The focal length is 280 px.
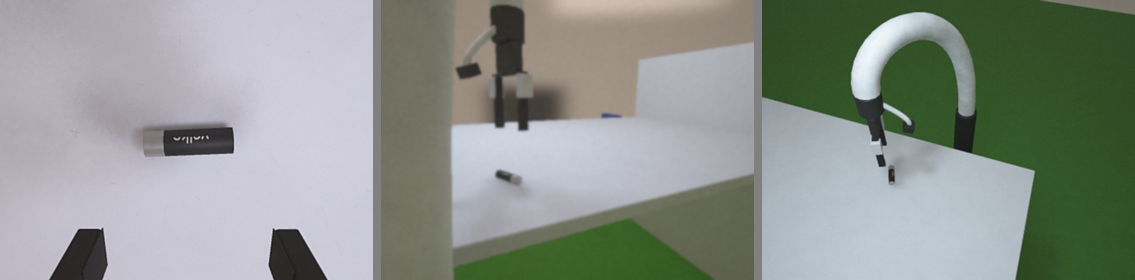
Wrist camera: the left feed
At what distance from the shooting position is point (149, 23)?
210mm

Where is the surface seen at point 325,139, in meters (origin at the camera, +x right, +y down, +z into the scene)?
(0.113, -0.001, 0.230)

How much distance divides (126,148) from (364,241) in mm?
230

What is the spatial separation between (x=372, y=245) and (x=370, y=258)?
14 mm

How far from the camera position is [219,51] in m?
0.21

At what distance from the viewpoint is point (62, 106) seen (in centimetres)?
23.1

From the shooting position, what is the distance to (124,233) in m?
0.27

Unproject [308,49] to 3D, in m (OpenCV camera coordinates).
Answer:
(0.090, -0.067, 0.211)

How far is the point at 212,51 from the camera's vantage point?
214 mm

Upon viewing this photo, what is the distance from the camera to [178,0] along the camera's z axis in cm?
20.5

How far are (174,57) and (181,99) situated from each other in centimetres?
3.3

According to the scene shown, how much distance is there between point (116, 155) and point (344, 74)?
192 millimetres

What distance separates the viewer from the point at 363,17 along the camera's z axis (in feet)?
0.67

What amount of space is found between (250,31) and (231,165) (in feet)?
0.35

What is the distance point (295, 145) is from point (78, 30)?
0.19m

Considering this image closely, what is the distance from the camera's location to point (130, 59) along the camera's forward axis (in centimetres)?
21.8

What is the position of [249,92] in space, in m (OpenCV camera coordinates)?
(0.049, -0.037, 0.222)

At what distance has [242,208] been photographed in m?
0.25
